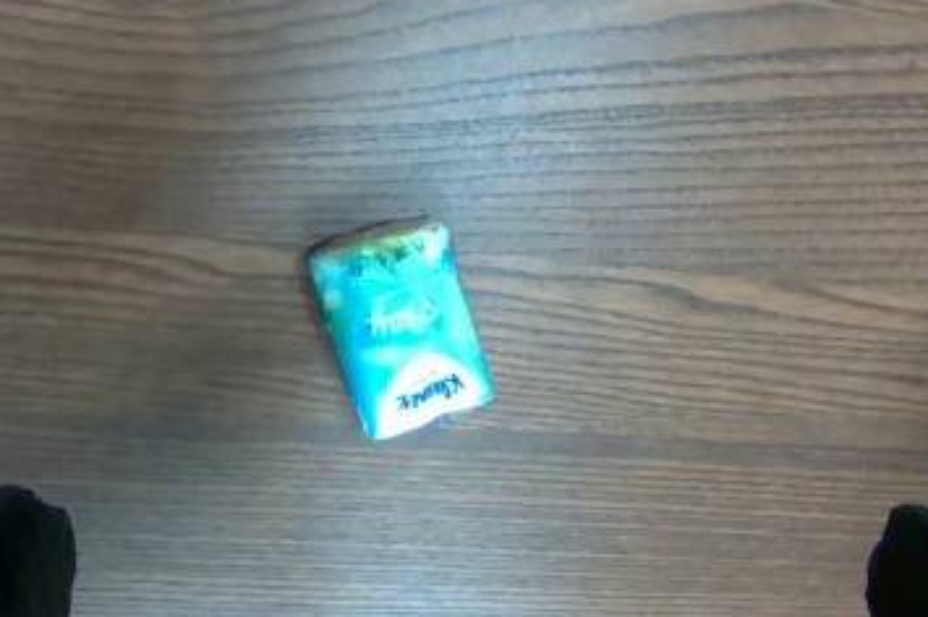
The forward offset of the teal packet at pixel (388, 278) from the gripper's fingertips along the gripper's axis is 0.20 meters.
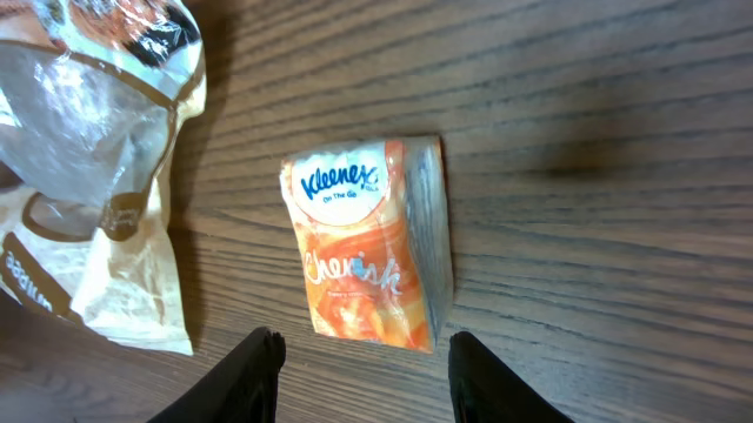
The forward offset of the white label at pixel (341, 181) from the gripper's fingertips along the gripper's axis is 0.04 meters.
